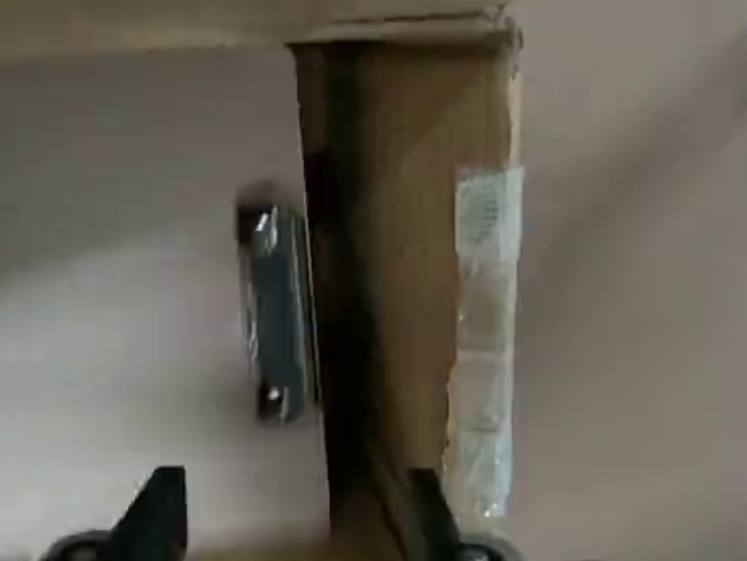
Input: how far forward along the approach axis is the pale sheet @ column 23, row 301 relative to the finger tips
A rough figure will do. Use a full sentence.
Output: To be level with the pale sheet @ column 23, row 301, the gripper must still advance 0.10 m.
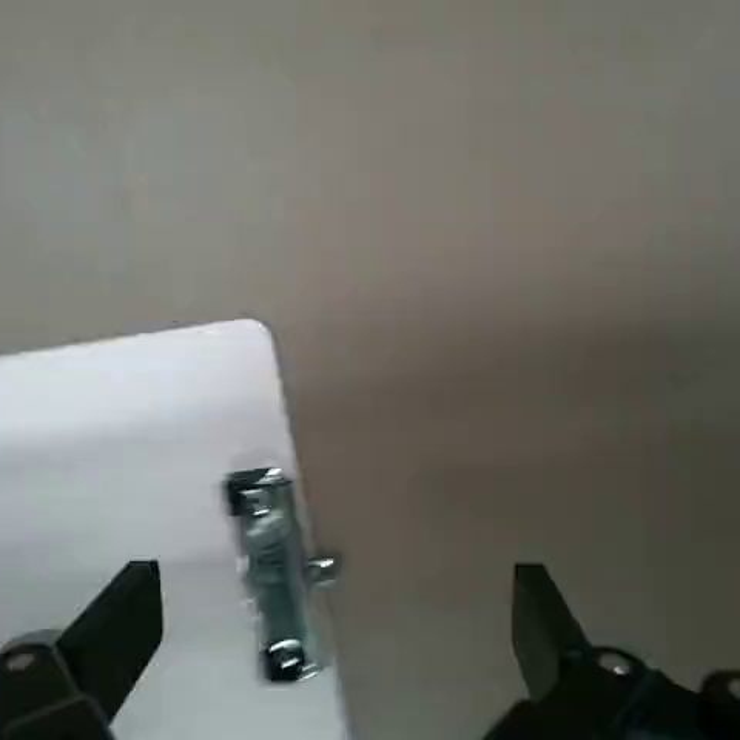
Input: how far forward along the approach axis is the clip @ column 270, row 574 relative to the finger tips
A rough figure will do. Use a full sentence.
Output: To be level with the clip @ column 270, row 574, the gripper must still advance 0.10 m.
